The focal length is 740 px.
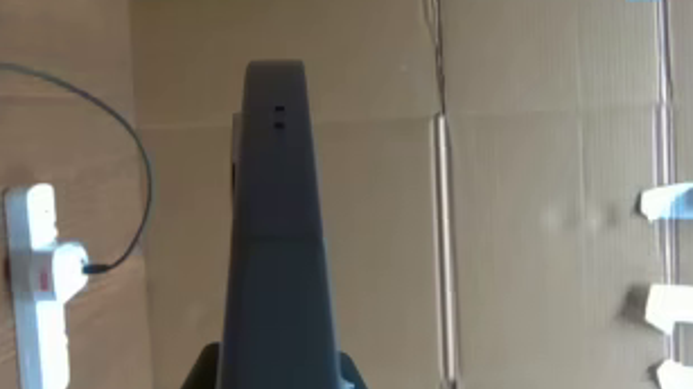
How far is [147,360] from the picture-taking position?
1.083 m

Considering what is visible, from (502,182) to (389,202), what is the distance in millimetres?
159

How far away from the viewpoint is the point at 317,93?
3.414 ft

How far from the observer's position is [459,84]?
3.374 feet

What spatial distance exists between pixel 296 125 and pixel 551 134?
966 mm

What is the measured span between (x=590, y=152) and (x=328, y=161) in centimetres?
36.1

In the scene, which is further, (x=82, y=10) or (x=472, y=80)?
(x=472, y=80)

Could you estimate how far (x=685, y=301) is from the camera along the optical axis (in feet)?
3.481

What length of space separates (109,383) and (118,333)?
0.064 meters

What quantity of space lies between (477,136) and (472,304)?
0.236 metres

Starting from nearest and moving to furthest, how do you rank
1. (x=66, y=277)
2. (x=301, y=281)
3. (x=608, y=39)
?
(x=301, y=281) < (x=66, y=277) < (x=608, y=39)

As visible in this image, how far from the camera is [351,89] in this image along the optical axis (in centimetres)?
103.7

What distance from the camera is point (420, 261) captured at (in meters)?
1.067

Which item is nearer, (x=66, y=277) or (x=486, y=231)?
(x=66, y=277)

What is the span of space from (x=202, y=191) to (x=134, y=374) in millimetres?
270

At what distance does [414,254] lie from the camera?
1066mm

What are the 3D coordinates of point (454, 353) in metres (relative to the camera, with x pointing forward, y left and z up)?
(1.084, -0.151, -0.223)

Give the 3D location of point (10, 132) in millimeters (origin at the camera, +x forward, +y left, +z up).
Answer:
(670, 320, 58)

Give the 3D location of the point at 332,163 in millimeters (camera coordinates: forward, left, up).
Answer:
(1053, 21, 45)

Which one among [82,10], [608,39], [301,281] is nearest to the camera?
[301,281]

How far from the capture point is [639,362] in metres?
1.076

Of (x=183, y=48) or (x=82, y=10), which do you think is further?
(x=183, y=48)

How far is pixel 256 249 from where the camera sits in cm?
9.1
